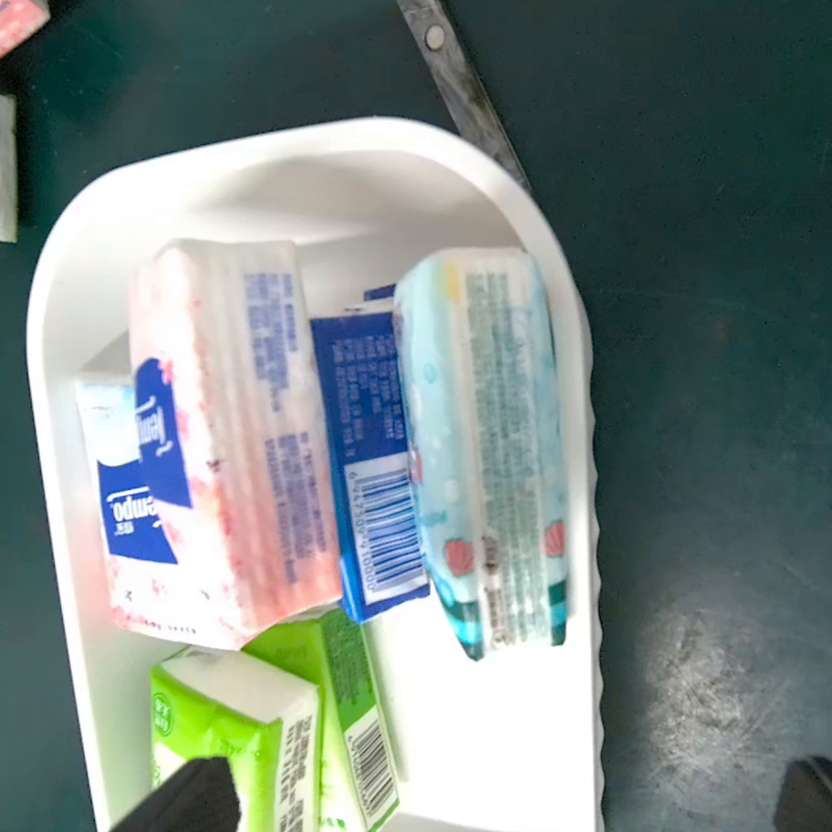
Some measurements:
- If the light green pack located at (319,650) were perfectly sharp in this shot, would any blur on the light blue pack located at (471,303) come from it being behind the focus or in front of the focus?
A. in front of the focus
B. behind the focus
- A
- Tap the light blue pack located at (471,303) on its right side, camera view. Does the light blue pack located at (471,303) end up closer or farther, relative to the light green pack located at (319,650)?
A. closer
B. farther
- A
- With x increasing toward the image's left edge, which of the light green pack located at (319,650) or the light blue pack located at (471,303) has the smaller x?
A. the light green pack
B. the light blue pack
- B
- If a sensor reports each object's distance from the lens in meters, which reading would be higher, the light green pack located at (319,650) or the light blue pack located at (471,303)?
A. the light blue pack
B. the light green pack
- B
